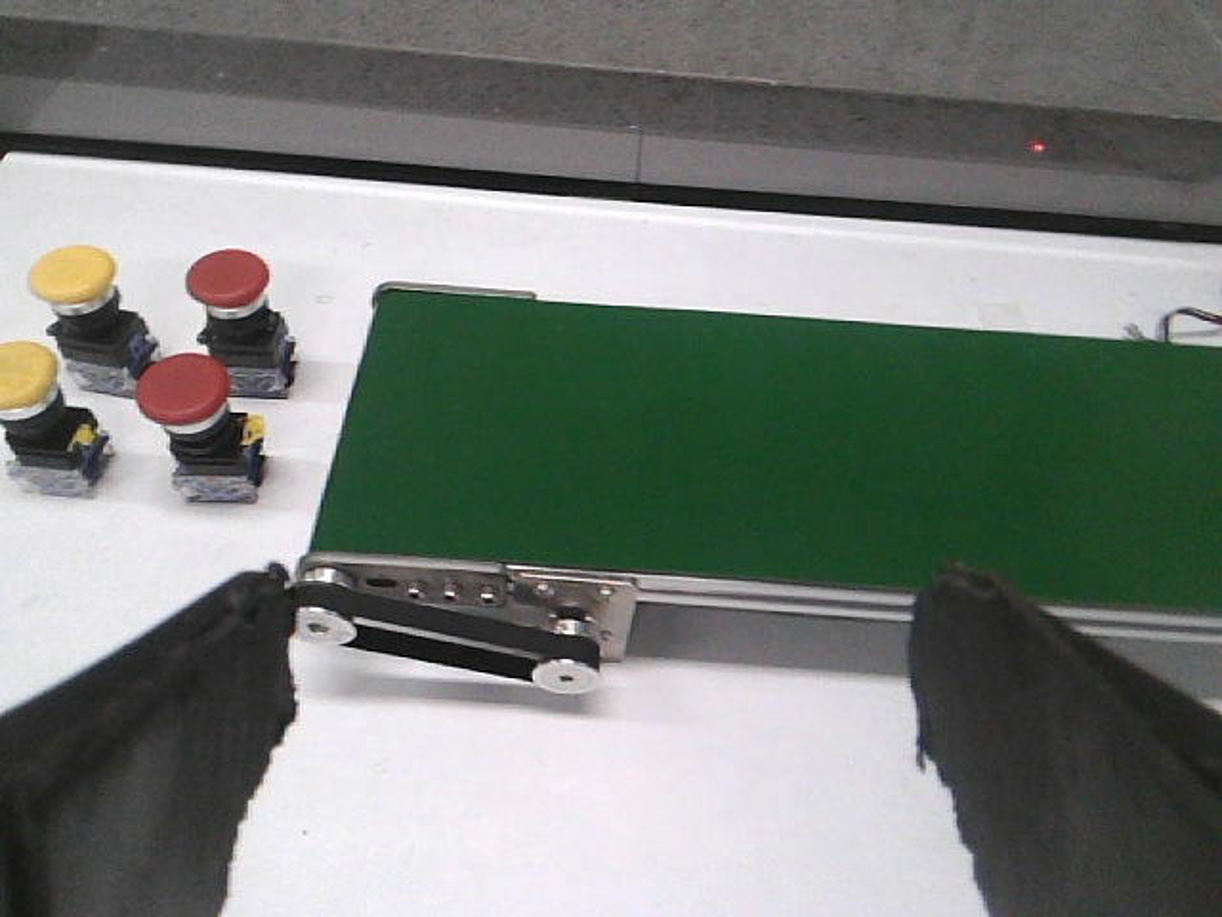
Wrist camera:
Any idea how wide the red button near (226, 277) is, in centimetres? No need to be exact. approx. 4 centimeters
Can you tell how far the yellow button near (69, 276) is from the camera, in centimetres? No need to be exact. approx. 44 centimeters
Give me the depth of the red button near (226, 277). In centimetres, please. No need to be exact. approx. 44 centimeters
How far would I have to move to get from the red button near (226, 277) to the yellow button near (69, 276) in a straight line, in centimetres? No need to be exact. approx. 7 centimeters
